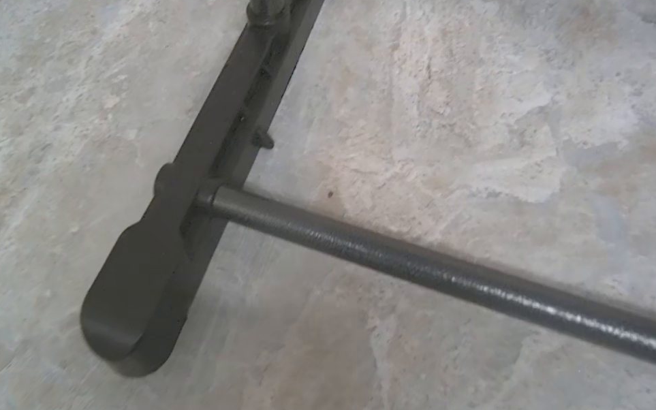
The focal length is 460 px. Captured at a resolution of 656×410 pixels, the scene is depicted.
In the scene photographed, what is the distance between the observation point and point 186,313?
0.17m

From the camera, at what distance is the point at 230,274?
17.8 centimetres

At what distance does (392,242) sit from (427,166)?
0.153 ft

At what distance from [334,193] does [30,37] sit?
199mm

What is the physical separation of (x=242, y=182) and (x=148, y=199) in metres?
0.04

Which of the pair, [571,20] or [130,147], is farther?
[571,20]

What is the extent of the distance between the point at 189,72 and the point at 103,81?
46 mm

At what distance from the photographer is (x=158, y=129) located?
21.2 centimetres

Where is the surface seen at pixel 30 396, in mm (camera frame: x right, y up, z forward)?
(-107, -64, 155)

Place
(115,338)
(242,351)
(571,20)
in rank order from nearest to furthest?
(115,338), (242,351), (571,20)

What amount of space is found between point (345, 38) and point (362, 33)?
0.033 ft

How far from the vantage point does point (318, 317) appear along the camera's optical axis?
171 mm

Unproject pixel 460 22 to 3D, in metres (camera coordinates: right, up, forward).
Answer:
(0.067, 0.089, 0.244)

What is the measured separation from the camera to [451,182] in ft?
0.65

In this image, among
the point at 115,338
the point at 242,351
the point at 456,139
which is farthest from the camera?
the point at 456,139

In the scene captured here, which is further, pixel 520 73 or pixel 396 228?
pixel 520 73

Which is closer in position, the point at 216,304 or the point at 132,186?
the point at 216,304

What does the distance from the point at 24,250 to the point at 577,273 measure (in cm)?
22.1

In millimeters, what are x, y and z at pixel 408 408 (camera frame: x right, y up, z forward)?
(26, -64, 157)

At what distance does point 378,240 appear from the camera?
170mm

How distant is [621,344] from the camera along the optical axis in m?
0.16

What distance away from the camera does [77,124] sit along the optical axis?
0.701ft

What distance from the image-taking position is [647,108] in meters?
0.22
